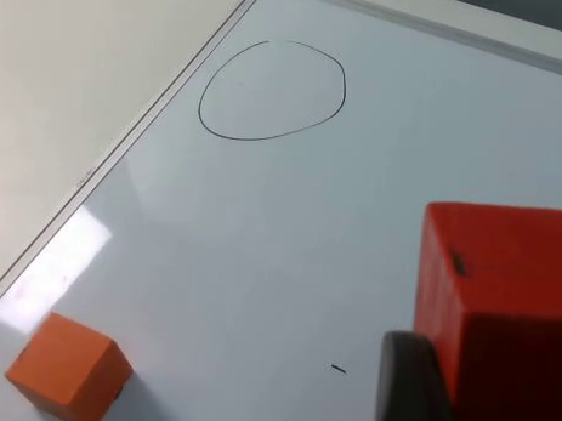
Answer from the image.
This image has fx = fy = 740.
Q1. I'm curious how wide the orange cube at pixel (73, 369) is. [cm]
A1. 6.7

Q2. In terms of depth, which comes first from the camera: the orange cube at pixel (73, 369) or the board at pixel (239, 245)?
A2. orange cube

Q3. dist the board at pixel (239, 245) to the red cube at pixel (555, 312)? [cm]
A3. 48.5

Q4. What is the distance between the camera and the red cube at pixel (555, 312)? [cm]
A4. 9.2

